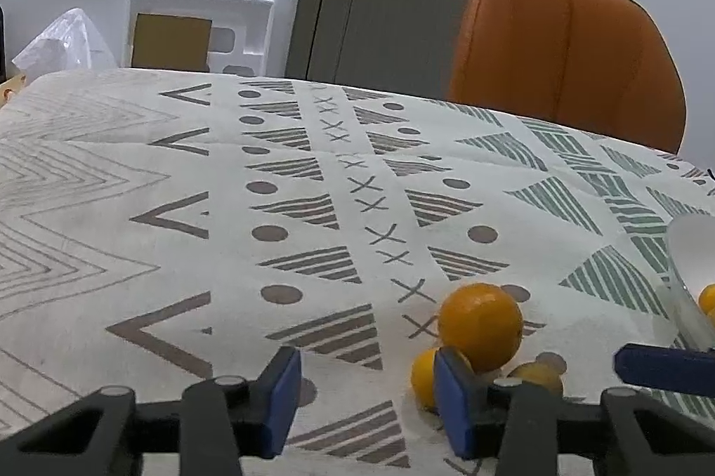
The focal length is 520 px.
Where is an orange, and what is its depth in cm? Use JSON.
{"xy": [479, 316], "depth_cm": 21.1}
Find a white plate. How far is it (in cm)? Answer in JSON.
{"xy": [709, 249], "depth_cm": 33.2}
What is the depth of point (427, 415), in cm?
20.2
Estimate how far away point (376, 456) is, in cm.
18.2
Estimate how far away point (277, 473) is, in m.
0.17
